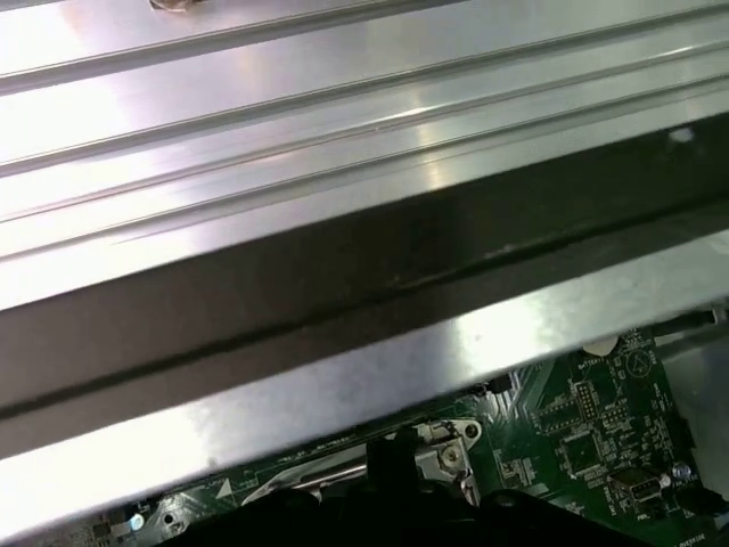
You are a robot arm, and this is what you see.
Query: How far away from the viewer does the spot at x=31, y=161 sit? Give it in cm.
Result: 20 cm.
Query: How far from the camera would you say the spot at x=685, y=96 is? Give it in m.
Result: 0.25 m.
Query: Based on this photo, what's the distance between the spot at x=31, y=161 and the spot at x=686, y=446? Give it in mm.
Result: 324 mm.
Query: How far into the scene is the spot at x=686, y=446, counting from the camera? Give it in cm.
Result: 21 cm.
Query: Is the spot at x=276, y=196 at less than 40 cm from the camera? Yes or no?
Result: Yes.
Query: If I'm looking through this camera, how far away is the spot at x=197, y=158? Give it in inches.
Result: 8 in.
